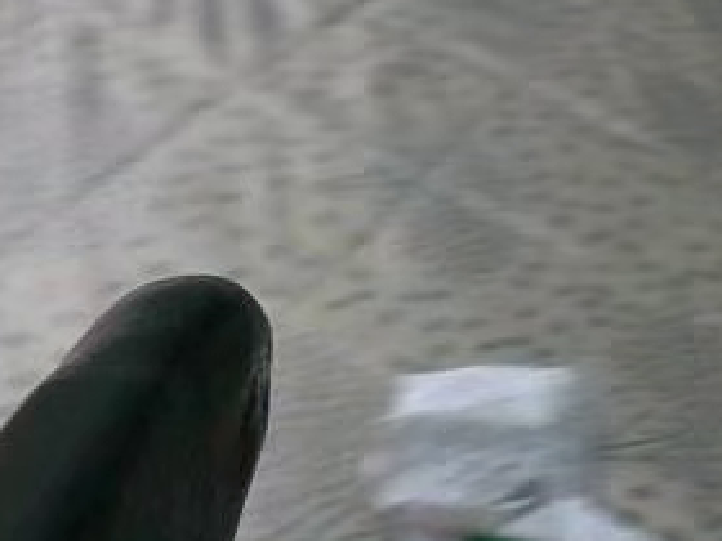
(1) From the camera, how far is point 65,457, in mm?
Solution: 73 millimetres
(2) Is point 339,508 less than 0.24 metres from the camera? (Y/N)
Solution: N
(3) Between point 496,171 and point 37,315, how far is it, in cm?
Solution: 19.4 centimetres
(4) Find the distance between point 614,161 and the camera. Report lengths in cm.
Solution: 47.3 centimetres
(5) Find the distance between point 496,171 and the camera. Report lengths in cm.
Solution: 45.7 centimetres
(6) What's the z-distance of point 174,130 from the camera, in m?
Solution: 0.456 metres
